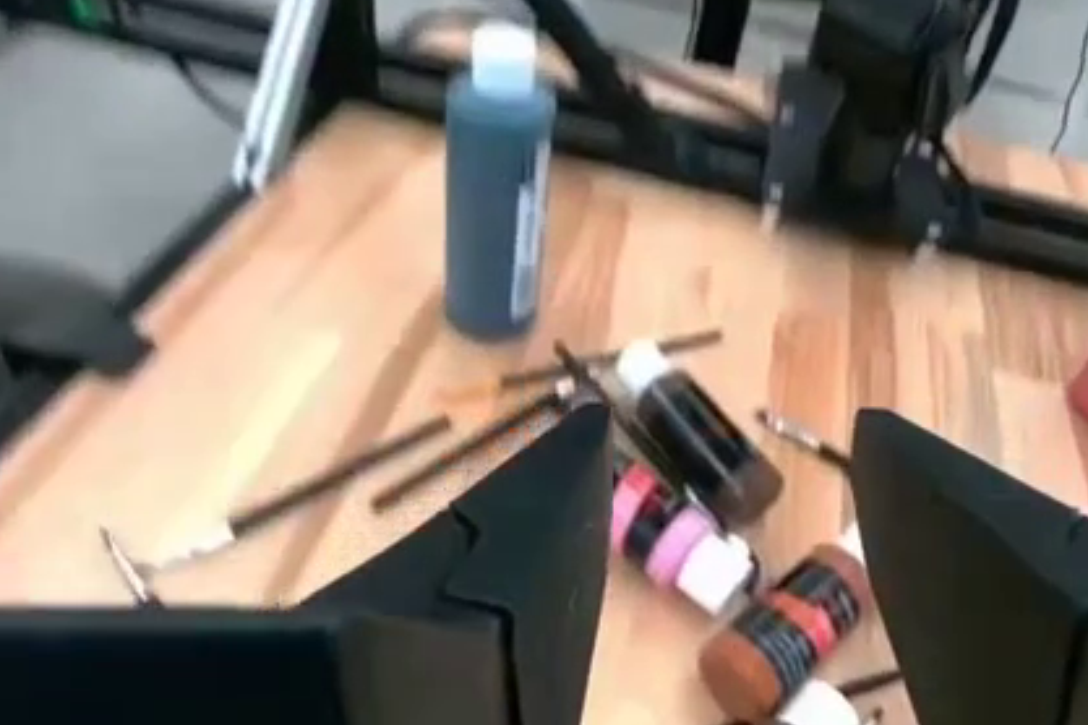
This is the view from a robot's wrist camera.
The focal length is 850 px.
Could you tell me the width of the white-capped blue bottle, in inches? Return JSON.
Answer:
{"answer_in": 1.8}
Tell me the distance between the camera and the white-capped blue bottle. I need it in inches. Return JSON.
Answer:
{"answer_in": 14.4}
